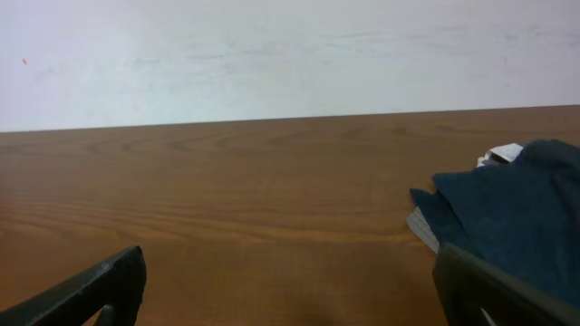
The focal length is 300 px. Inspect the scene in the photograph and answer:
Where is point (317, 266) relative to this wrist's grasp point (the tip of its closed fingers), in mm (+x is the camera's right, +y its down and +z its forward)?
(30, 70, 198)

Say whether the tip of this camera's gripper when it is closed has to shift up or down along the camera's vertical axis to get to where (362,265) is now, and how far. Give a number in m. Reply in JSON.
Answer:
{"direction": "down", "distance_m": 0.067}

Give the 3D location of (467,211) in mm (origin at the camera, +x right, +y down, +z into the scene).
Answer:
(183, 51, 298)

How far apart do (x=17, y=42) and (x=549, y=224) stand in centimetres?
94.3

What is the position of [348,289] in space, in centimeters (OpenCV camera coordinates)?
(5.6, 11.7, 26.8)

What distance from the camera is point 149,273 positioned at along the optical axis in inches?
12.14

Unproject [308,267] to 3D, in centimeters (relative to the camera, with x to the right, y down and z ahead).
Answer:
(2.1, 10.6, 29.3)

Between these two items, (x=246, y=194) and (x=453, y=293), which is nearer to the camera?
(x=453, y=293)

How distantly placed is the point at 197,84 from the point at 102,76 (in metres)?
0.21

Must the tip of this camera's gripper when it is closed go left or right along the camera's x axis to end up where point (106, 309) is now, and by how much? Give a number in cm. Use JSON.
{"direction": "left", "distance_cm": 5.0}

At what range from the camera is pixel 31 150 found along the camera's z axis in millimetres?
624

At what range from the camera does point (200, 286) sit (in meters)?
0.29

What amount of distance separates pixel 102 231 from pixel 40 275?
0.241 feet

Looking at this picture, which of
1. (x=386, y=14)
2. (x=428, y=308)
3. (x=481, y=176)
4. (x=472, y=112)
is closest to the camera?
(x=428, y=308)

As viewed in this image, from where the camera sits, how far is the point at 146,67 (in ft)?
1.99

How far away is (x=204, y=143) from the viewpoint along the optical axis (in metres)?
0.56

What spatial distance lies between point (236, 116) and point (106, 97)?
30.2 cm

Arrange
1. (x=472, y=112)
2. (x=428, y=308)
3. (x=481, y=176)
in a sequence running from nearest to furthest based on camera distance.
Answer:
(x=428, y=308), (x=481, y=176), (x=472, y=112)

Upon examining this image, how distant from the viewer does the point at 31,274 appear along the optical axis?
0.32 meters

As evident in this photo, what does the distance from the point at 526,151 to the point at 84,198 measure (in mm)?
596

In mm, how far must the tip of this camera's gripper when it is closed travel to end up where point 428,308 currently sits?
210

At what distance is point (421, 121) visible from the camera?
0.54 meters

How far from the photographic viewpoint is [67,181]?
1.612 feet

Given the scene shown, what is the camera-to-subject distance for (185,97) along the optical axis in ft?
2.06

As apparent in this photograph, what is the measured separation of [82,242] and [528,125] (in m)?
0.68

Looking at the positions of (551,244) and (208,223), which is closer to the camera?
(551,244)

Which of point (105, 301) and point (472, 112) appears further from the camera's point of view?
point (472, 112)
